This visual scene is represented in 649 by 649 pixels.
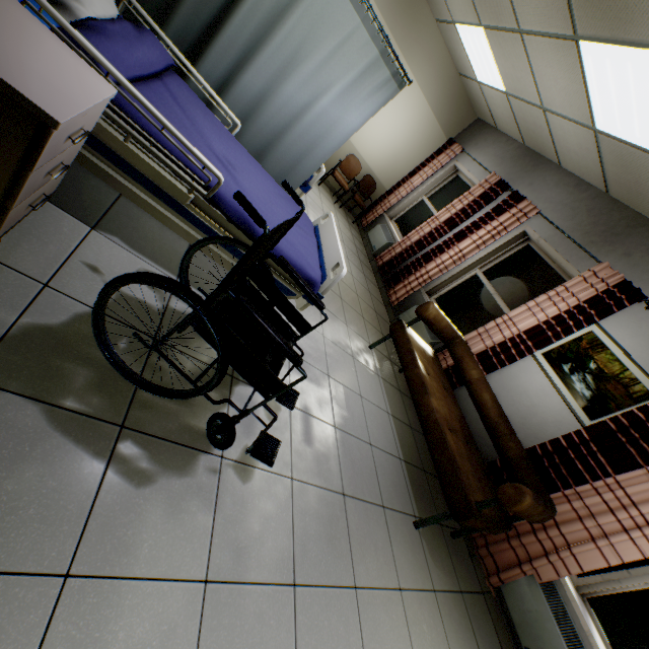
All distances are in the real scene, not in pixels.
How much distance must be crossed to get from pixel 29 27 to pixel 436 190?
22.6 ft

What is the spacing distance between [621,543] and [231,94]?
15.7ft

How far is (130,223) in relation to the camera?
2014 millimetres

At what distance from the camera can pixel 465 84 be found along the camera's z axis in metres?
6.30

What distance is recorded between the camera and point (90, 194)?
1.89m

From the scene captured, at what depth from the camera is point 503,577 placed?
2.85 meters

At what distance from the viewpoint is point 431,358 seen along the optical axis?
3.99 metres

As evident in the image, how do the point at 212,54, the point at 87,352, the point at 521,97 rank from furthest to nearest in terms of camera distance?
the point at 521,97
the point at 212,54
the point at 87,352

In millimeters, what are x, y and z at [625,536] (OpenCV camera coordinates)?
(2320, 1639, 2504)

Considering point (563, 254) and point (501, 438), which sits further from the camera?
point (563, 254)

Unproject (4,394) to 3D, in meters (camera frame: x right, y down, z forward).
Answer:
(-1.10, 0.24, 1.12)

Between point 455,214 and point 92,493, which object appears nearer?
point 92,493

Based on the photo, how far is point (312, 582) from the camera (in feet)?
5.48

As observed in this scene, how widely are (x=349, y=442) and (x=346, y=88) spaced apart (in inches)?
117

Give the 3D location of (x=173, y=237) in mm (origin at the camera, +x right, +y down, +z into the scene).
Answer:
(-1053, -606, 2270)

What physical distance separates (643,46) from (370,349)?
3451mm

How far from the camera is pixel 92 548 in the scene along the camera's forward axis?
1085mm

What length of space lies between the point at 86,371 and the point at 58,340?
169 mm

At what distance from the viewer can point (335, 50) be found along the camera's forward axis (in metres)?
2.61

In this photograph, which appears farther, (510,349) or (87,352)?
(510,349)

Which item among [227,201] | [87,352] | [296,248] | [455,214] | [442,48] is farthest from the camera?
[442,48]

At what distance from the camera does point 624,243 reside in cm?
374

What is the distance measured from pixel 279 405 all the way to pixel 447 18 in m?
6.64
